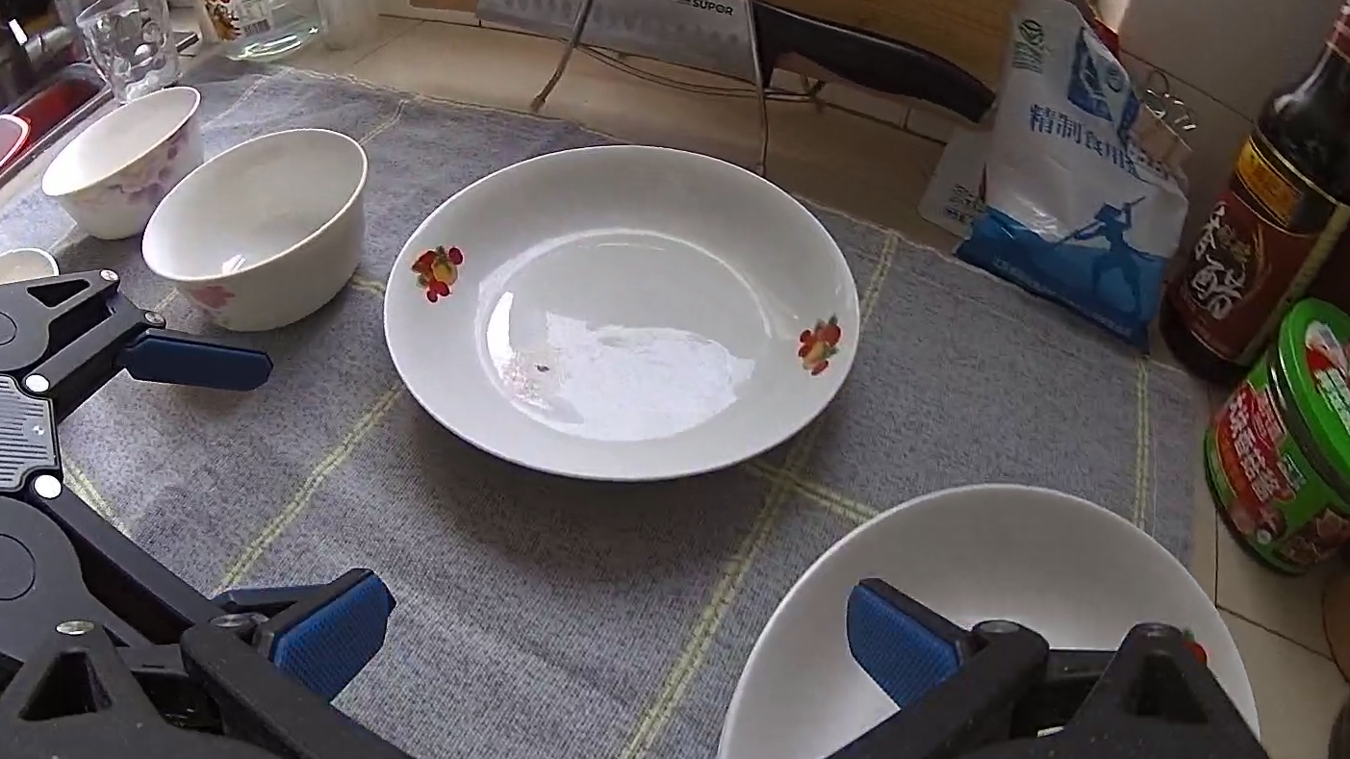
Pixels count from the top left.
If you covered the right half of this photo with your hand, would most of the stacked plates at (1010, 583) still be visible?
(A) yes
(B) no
(B)
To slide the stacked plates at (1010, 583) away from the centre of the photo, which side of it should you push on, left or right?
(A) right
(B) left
(B)
